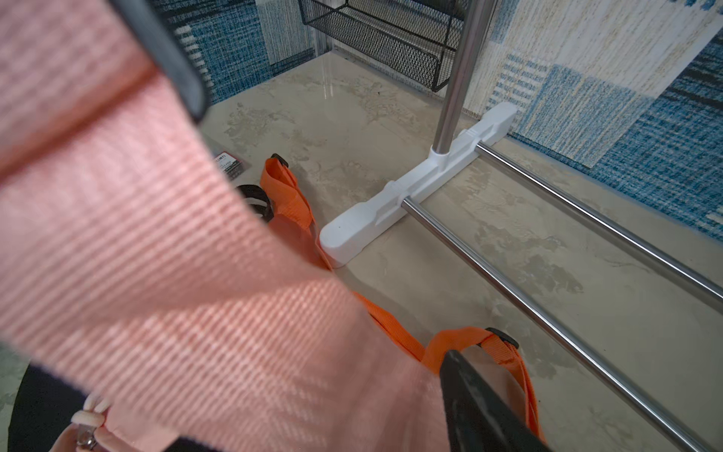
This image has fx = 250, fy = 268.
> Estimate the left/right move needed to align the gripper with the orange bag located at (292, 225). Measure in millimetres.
left 78 mm
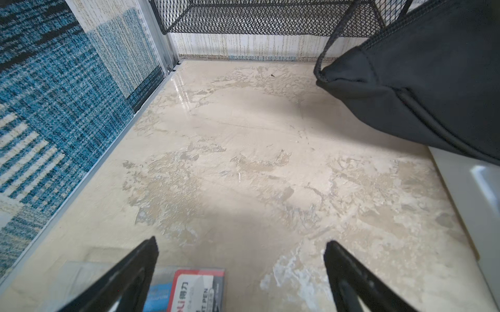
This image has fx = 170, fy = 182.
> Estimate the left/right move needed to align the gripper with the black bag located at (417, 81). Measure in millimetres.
right 108 mm
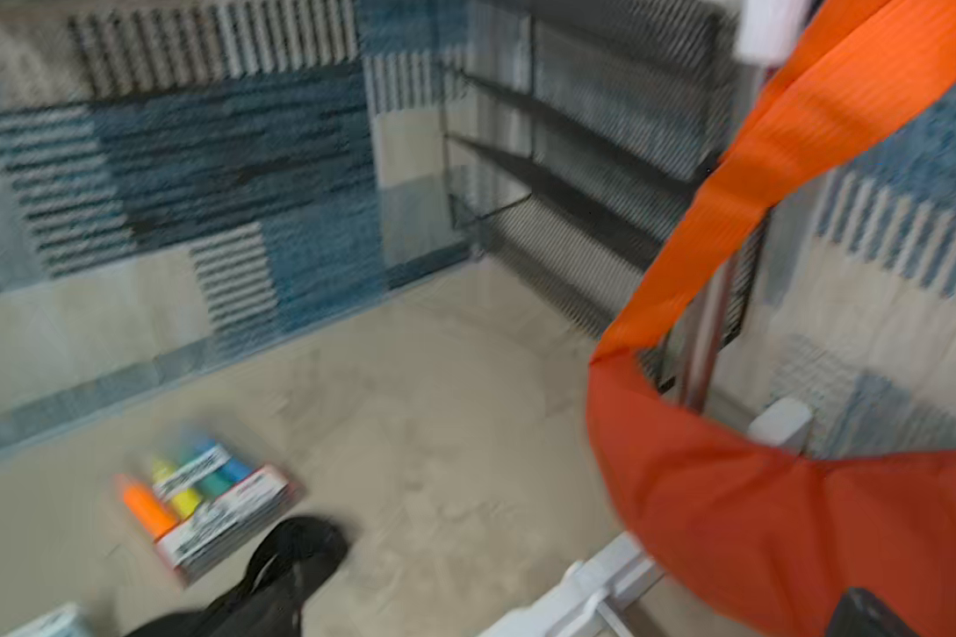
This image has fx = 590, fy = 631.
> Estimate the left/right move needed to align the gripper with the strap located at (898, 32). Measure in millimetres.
right 118 mm
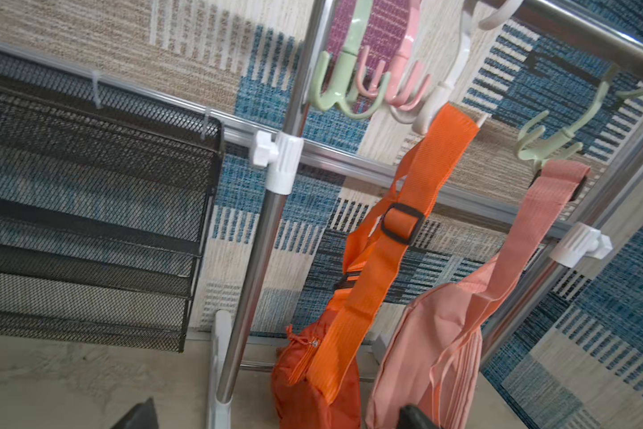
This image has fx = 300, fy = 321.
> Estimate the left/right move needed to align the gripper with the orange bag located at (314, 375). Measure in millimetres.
right 38 mm
